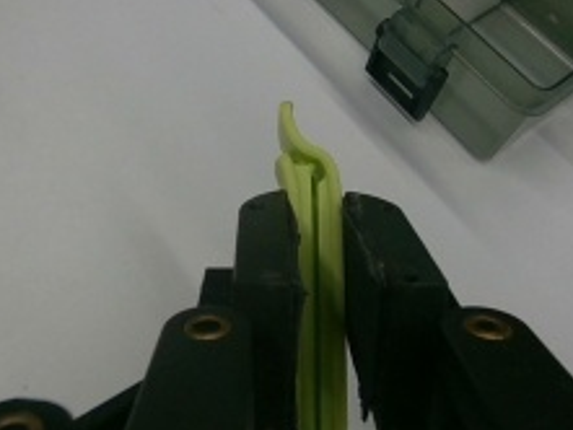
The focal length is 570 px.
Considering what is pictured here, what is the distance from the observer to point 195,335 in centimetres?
6.7

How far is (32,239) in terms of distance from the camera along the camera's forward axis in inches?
6.47

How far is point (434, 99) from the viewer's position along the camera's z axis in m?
0.182

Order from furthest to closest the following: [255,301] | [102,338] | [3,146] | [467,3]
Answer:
[467,3] → [3,146] → [102,338] → [255,301]

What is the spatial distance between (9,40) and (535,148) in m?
0.187

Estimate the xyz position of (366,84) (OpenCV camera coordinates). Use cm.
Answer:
(2.8, -4.6, 20.0)

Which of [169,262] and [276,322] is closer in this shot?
[276,322]

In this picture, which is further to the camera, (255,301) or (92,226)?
(92,226)

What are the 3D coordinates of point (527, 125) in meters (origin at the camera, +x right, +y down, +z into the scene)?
(0.073, -0.027, 0.173)

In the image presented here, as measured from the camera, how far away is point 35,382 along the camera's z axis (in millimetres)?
148

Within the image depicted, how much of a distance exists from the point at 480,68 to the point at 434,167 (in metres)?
0.037

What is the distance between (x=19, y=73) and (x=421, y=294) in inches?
6.65

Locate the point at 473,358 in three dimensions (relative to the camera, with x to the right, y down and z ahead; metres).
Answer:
(0.021, 0.016, 0.064)

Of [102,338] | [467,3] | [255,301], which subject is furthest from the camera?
[467,3]

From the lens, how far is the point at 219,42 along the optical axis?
0.663 feet

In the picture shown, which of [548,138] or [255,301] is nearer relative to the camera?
[255,301]

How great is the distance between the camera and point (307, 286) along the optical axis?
0.091 metres

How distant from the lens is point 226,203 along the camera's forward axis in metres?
0.176

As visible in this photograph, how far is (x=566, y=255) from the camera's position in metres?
0.180

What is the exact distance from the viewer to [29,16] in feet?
0.652

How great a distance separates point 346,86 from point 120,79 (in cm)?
7.8
